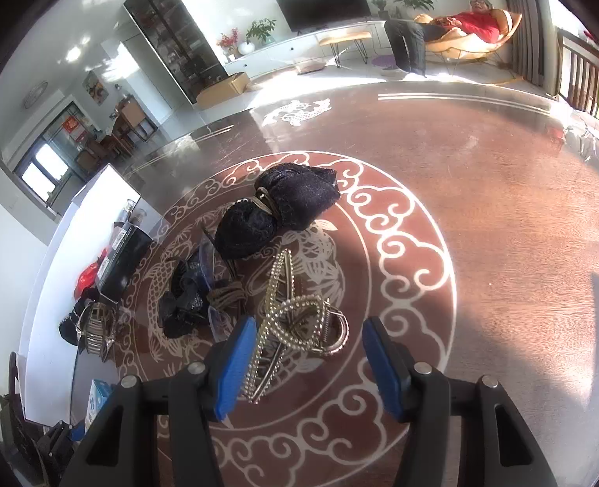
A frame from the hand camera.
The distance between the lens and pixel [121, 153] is 3.198 m.
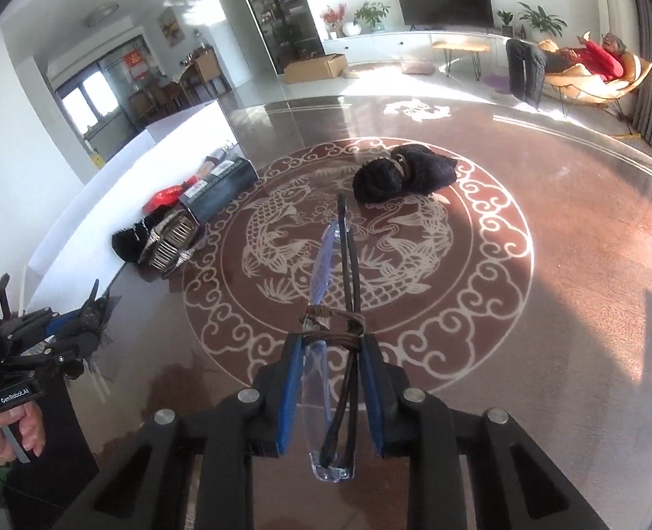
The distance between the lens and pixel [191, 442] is 0.060 m.
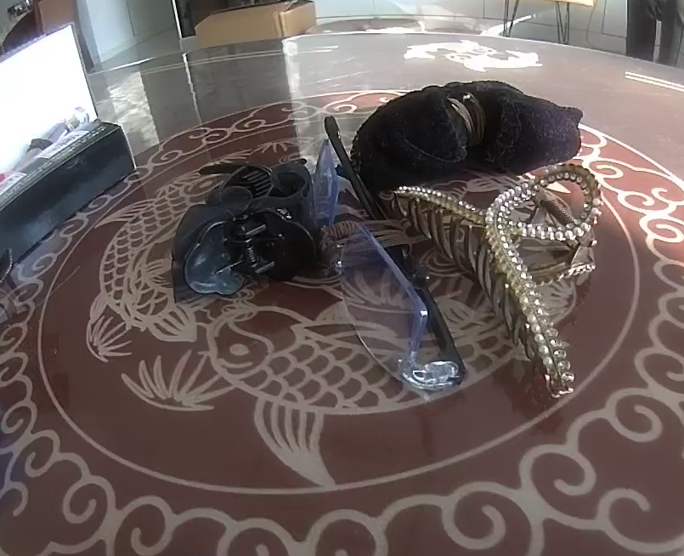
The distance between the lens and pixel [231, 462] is 0.134 m.
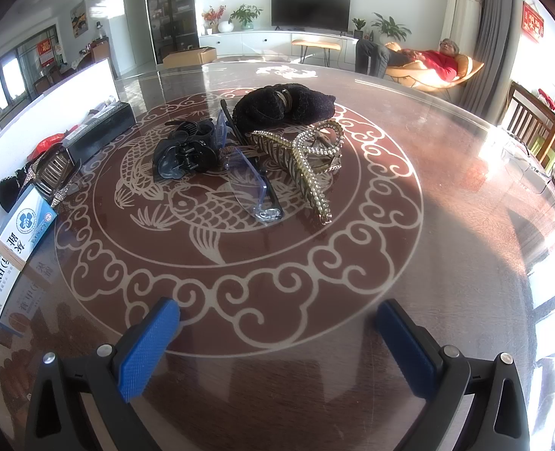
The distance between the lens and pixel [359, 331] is 0.104 m.
